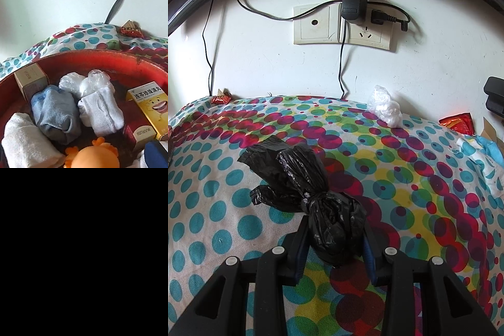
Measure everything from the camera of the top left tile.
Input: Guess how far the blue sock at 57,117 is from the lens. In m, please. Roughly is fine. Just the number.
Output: 0.19
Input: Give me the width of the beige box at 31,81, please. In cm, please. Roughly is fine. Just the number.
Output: 4
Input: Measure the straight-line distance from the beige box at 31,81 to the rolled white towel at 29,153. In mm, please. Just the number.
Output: 118
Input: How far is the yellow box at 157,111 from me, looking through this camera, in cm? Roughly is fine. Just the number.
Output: 21
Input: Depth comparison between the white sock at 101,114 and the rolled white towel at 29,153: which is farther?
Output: white sock
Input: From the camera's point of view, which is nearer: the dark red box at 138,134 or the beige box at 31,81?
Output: dark red box
